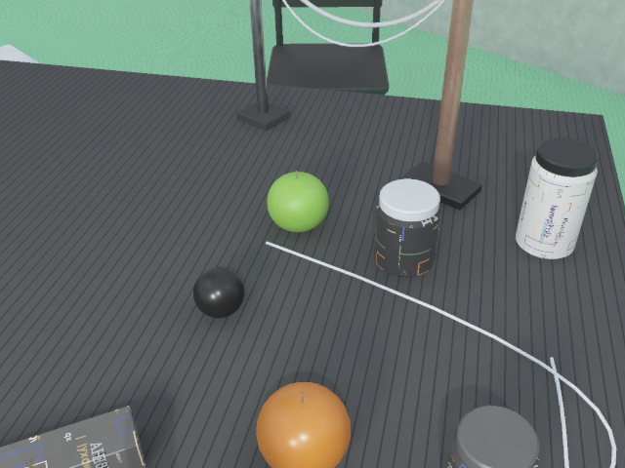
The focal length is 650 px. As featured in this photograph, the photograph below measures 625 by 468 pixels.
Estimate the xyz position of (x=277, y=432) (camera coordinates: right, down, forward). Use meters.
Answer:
(-0.029, 0.165, 0.539)

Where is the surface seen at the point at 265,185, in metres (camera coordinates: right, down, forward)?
(-0.069, -0.071, 0.949)

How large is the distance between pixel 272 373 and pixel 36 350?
259 millimetres

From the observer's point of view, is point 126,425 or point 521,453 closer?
point 521,453

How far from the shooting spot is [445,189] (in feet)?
2.98

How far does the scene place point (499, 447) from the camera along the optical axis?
491mm

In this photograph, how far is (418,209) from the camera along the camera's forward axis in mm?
727

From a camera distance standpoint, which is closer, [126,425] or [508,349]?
[126,425]

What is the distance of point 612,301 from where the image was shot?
0.75 metres

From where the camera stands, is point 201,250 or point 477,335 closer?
point 477,335

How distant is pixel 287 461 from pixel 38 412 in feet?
0.88

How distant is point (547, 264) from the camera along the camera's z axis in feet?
2.62

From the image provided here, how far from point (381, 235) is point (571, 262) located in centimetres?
24.6

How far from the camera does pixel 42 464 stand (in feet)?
1.81

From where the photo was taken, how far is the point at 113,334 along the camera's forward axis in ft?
2.36

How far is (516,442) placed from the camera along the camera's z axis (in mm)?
495

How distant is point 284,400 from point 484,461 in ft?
0.56

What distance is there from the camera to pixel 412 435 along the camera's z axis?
611mm

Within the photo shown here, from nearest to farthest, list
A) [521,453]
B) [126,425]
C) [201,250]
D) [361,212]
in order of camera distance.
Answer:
1. [521,453]
2. [126,425]
3. [201,250]
4. [361,212]

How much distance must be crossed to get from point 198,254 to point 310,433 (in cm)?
35.3

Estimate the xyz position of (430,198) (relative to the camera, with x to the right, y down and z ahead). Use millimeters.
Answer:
(135, -41, 743)

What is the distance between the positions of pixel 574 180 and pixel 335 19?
39.5 centimetres

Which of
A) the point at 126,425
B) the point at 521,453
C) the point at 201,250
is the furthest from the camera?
the point at 201,250
